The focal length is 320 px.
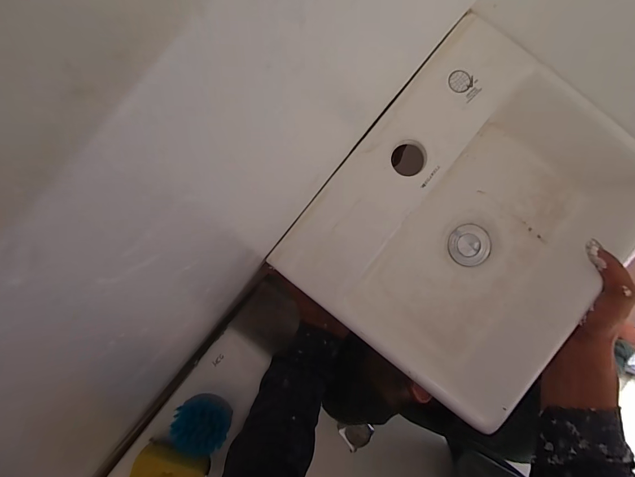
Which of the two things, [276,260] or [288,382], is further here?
[288,382]

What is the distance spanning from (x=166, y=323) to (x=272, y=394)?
0.150 m

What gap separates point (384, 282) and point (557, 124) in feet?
0.877

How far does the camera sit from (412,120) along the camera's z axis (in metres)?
0.333

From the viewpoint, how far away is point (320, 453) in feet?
2.455

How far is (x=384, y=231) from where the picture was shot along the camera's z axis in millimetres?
328

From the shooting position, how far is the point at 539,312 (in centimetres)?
37.7

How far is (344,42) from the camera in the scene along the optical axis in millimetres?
319

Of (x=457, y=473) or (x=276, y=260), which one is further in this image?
(x=457, y=473)

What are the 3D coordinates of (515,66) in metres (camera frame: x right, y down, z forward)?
(0.207, -0.180, 0.339)

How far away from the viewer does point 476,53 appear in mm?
338

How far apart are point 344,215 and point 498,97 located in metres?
0.202

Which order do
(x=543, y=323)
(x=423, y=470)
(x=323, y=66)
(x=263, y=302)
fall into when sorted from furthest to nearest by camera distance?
(x=423, y=470), (x=263, y=302), (x=543, y=323), (x=323, y=66)

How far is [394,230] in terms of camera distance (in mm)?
328

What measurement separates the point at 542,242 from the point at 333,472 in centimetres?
66.9

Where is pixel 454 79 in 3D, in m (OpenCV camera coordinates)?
(0.142, -0.163, 0.335)

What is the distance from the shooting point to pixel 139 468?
1.205 ft

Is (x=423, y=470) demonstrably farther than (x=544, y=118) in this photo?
Yes

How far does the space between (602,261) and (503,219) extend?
0.108 metres

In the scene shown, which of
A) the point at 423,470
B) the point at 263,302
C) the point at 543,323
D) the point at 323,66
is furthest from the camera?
the point at 423,470

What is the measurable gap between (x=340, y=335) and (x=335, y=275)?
5.10 inches

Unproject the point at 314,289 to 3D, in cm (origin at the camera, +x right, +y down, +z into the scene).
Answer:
(-0.3, 5.2, 32.8)

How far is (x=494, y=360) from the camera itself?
376 mm
